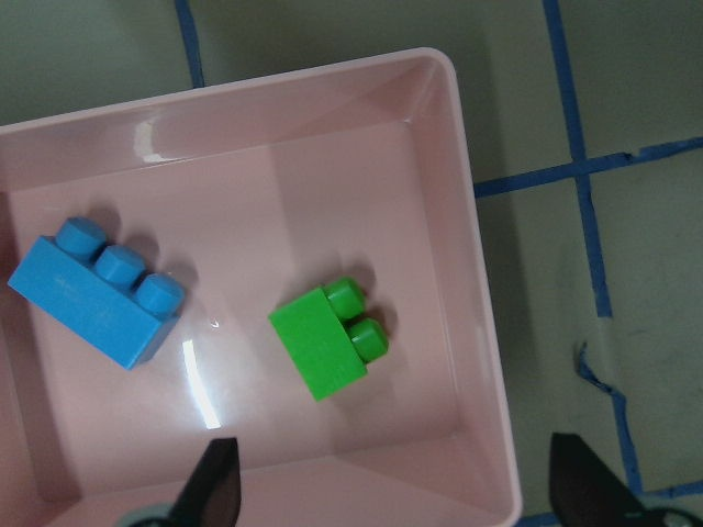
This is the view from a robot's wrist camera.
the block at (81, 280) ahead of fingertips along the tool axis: 15.6 cm
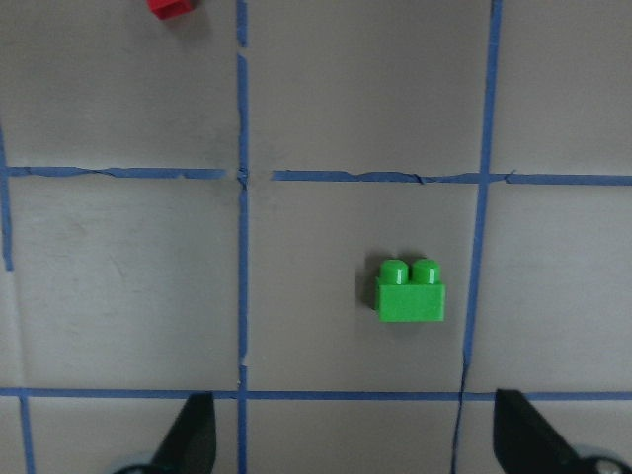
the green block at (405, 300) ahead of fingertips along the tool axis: 28.5 cm
